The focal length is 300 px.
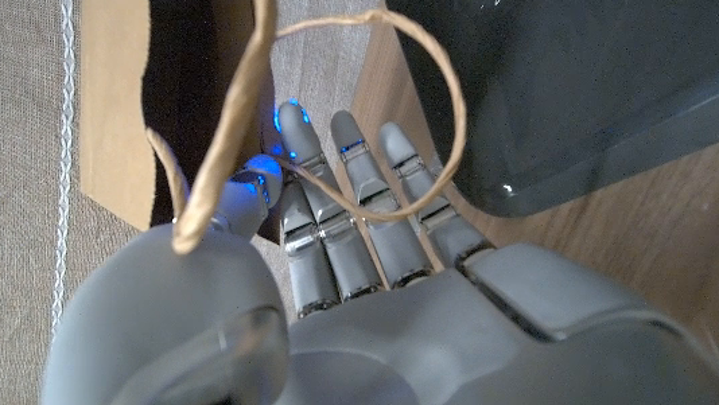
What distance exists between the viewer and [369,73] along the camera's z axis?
454 mm

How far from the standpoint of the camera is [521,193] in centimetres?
18.2

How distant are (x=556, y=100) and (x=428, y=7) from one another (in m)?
0.115

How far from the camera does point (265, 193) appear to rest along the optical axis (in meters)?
0.097

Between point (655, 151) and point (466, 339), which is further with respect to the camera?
point (655, 151)

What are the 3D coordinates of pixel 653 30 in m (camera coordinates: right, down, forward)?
(0.124, -0.067, 0.146)

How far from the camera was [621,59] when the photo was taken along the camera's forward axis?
15.4 centimetres

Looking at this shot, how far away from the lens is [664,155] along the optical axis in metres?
0.135

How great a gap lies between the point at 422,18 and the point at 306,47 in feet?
0.865

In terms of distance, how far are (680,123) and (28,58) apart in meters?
0.575

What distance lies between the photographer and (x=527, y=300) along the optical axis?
69 millimetres

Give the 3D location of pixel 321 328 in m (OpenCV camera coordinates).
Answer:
(-0.009, 0.027, 0.067)

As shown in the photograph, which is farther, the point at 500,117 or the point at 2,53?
the point at 2,53

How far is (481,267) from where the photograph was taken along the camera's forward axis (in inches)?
3.18

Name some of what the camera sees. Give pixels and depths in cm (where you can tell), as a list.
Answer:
- bag [117,101]
- tray [575,76]: 17.1 cm

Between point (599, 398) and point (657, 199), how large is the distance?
0.118m

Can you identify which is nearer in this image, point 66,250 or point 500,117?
point 500,117

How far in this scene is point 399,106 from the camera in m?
0.352
